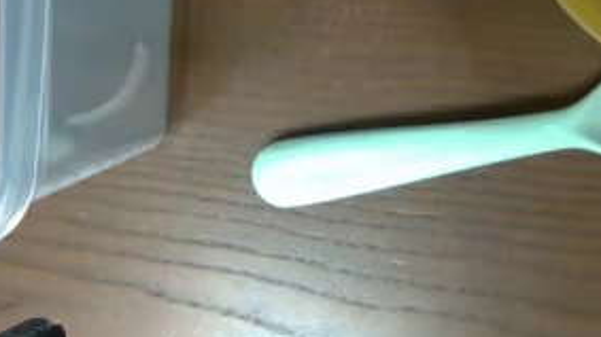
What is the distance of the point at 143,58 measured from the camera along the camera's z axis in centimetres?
24.0

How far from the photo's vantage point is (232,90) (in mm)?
235

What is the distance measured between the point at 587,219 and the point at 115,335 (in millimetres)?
168

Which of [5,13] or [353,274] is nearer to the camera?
[5,13]

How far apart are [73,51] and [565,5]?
164 millimetres

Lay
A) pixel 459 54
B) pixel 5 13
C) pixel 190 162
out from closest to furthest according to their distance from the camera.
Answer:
1. pixel 5 13
2. pixel 459 54
3. pixel 190 162

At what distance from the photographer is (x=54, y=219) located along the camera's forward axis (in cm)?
25.6

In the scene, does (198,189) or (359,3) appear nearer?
(359,3)

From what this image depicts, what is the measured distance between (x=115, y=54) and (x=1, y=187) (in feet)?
0.341

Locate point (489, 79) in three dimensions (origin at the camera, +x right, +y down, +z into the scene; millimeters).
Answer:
(61, -29, 215)

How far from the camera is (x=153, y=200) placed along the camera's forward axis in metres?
0.247

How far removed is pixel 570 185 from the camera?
0.214 meters

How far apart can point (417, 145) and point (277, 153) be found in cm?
4.7

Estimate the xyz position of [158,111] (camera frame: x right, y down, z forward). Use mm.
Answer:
(-47, -20, 242)

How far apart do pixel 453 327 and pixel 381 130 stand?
0.071 meters

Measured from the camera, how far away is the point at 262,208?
0.238 m

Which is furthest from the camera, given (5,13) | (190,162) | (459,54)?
(190,162)

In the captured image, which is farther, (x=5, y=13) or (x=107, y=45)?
(x=107, y=45)

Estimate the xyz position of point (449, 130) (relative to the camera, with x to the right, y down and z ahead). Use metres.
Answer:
(0.048, -0.012, 0.215)

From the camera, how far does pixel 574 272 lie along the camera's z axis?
217 millimetres

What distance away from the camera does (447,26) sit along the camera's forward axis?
21.6 centimetres

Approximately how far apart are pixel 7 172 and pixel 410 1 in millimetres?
130

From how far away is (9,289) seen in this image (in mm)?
264
